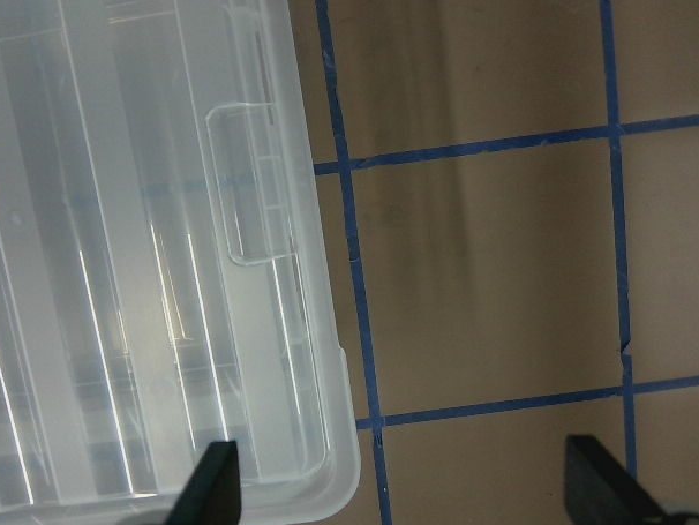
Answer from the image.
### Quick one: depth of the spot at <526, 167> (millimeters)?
approximately 467 mm

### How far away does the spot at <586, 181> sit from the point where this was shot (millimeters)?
approximately 469 mm

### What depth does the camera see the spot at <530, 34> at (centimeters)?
approximately 45.0 cm

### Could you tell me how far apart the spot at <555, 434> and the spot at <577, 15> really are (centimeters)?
approximately 37.6 cm

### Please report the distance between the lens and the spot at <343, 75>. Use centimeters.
approximately 45.6 cm

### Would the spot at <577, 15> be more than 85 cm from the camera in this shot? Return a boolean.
false

